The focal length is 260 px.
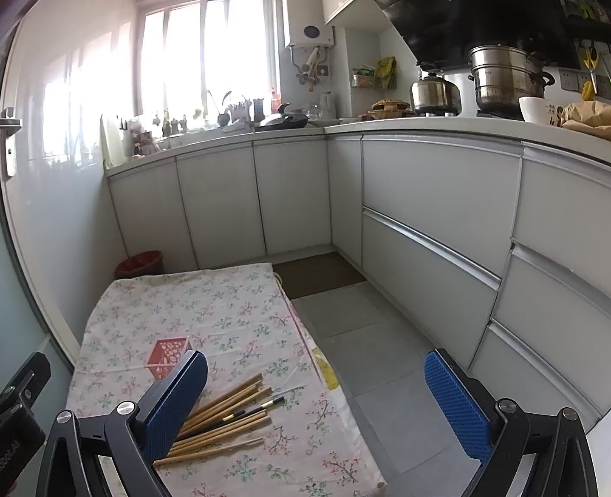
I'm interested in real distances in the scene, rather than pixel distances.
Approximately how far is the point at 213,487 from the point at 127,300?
2.147 ft

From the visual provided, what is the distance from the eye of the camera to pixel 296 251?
152.6 cm

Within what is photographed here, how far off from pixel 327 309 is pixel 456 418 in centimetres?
106.4

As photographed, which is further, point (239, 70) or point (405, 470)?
point (239, 70)

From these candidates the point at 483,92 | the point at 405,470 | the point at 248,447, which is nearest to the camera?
the point at 248,447

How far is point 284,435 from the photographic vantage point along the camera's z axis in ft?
1.049

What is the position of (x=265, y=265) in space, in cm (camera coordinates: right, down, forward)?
(-13.1, 5.6, 84.7)

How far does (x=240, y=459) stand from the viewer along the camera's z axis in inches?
11.00

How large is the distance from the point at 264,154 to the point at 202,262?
65.5cm

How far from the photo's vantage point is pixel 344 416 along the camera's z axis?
0.345 metres

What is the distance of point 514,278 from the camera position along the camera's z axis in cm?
44.3

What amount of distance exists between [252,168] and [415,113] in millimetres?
816

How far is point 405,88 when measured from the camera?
132.0 cm

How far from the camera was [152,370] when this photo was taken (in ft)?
1.134

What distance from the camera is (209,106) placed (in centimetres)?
158.3

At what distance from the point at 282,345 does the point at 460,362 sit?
56.1cm

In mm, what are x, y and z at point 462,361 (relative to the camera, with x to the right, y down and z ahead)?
(477, 333, 635)

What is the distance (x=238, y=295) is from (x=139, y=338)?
30.2cm

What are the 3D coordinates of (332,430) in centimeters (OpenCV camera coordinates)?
(3.9, 26.8, 31.8)

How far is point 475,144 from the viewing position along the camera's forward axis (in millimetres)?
484

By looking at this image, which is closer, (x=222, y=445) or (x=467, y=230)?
(x=222, y=445)

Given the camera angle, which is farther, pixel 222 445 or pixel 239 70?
pixel 239 70

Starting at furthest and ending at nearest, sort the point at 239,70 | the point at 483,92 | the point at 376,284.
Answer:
the point at 239,70
the point at 376,284
the point at 483,92
